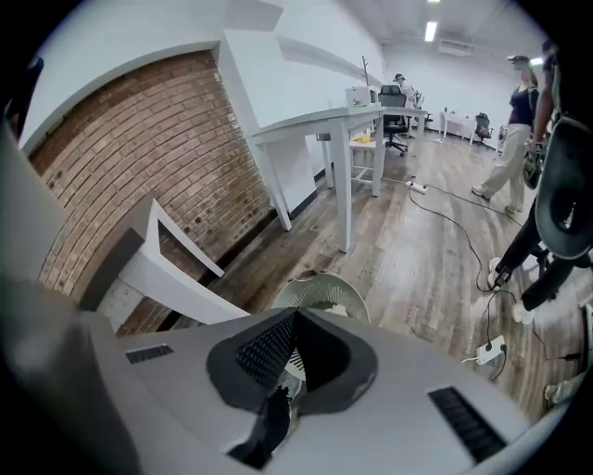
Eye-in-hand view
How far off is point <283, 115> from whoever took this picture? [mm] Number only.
763
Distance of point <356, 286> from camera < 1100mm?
yes
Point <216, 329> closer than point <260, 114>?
yes
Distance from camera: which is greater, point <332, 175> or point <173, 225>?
point <332, 175>
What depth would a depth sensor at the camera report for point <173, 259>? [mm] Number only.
707
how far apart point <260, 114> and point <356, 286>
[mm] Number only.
1116
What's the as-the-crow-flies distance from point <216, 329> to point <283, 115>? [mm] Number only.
1121
